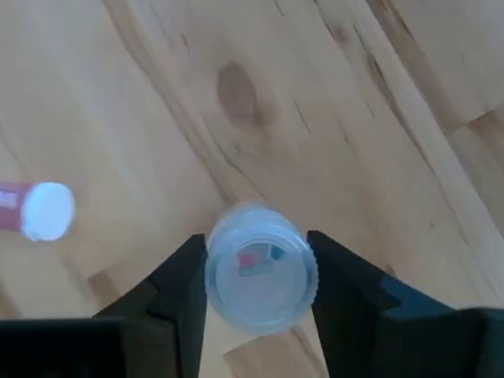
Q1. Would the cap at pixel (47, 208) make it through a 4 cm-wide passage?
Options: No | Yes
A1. Yes

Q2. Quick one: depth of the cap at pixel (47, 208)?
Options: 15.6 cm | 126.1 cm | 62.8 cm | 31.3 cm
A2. 15.6 cm

